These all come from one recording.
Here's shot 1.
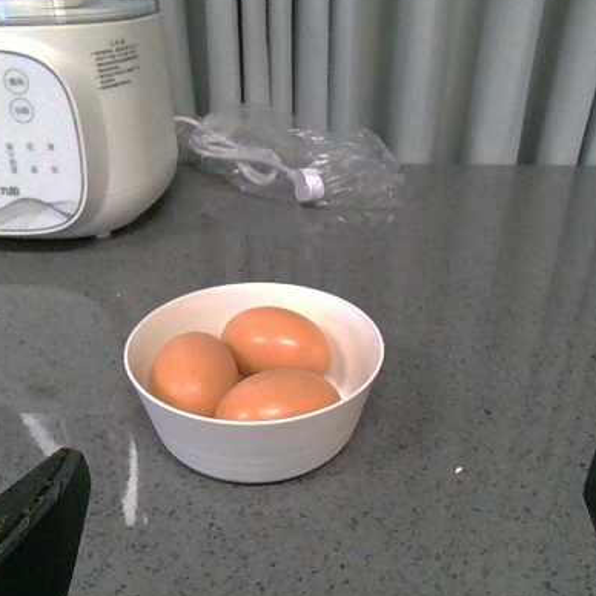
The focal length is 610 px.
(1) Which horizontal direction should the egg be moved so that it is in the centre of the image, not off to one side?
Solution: right
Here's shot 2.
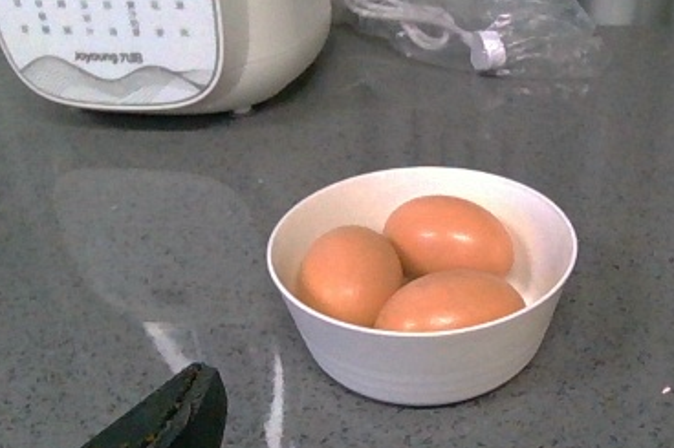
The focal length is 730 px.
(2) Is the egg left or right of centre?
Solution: right
